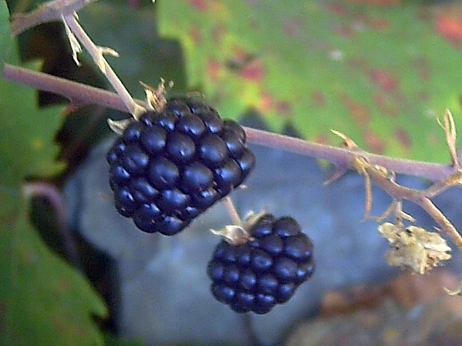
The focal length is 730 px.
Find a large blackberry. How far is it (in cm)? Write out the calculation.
Position in the image: (176, 165)
Endpoints: (115, 204), (238, 125)
Size in pixels = sqrt((238 - 115)^2 + (204 - 125)^2) = 146 px
Real size: about 2.0 cm
Depth = focal length * real size / size in pixels = 730 * 2.0 / 146 = 10.0 cm
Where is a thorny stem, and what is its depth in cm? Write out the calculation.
Position in the image: (103, 64)
Endpoints: (67, 14), (138, 114)
Size in pixels = sqrt((138 - 67)^2 + (114 - 14)^2) = 123 px
Real size: about 1.7 cm
Depth = focal length * real size / size in pixels = 730 * 1.7 / 123 = 10.1 cm
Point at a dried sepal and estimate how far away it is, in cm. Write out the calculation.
Position in the image: (414, 247)
Endpoints: (379, 231), (450, 258)
Size in pixels = sqrt((450 - 379)^2 + (258 - 231)^2) = 76 px
Real size: about 1.1 cm
Depth = focal length * real size / size in pixels = 730 * 1.1 / 76 = 10.6 cm
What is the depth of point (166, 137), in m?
0.098
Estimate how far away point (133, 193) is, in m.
0.099
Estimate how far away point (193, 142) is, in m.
0.098
